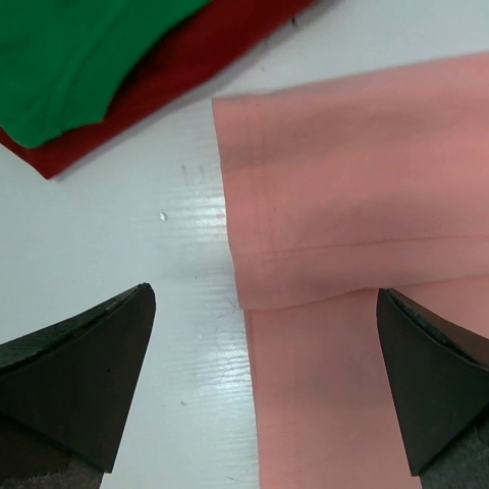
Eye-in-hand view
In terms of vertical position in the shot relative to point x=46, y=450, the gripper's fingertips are further up.
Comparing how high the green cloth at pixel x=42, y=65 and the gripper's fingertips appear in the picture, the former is higher.
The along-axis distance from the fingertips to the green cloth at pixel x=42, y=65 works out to 10.1cm.
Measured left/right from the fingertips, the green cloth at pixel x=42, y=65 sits 10.7cm left.
